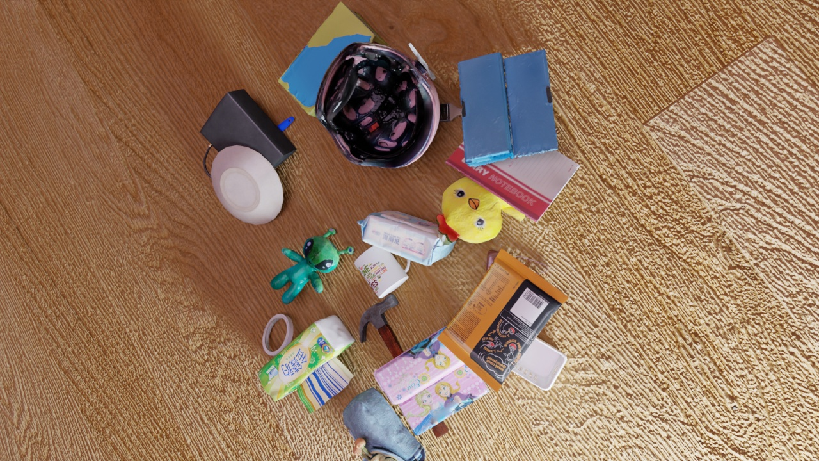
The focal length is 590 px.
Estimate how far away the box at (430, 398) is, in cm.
118.0
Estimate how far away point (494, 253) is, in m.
1.137
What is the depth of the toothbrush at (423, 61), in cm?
112.9
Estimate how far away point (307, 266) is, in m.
1.242
